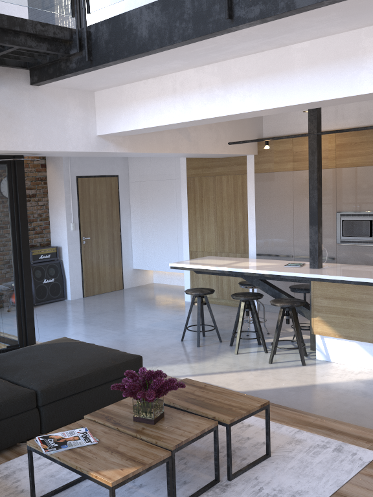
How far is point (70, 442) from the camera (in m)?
2.977
